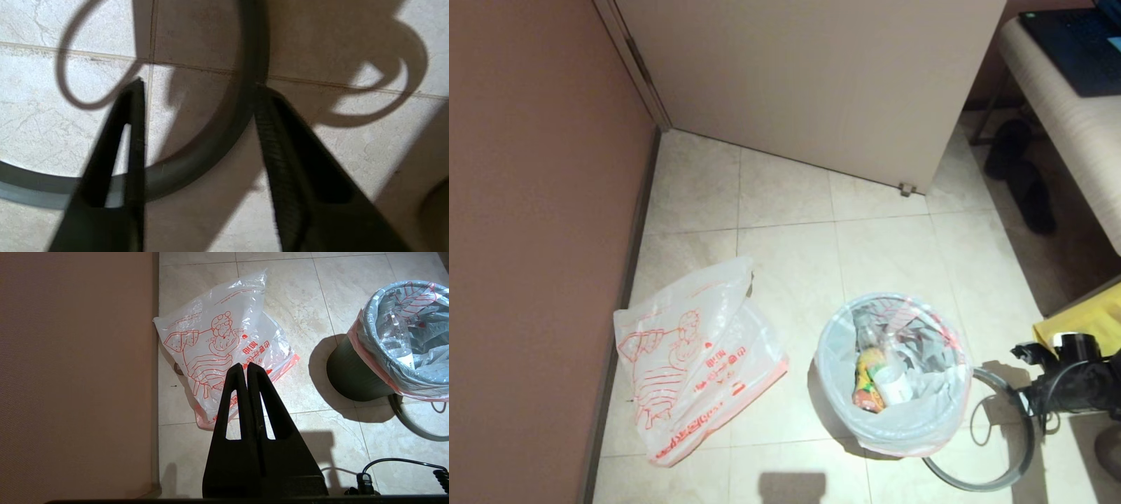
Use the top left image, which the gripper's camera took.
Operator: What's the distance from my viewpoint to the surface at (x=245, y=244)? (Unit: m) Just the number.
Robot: 0.339
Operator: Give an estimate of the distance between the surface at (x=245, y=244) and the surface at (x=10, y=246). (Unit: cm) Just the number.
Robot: 22.6
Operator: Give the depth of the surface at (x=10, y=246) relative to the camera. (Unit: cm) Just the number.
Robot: 33.6
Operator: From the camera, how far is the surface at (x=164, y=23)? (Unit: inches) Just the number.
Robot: 7.9
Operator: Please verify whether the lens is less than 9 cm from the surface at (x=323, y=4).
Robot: no
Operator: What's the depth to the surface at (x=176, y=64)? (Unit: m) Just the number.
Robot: 0.219
